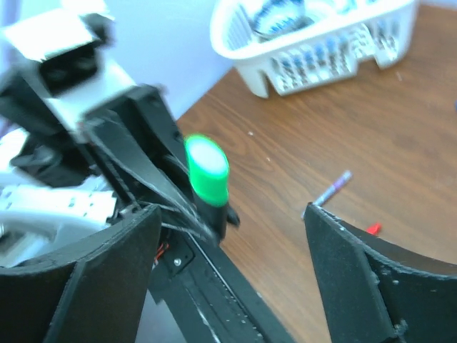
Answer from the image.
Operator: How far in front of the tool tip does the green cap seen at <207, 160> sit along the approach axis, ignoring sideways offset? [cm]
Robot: 1.8 cm
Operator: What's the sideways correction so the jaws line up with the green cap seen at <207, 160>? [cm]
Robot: left: 1.2 cm
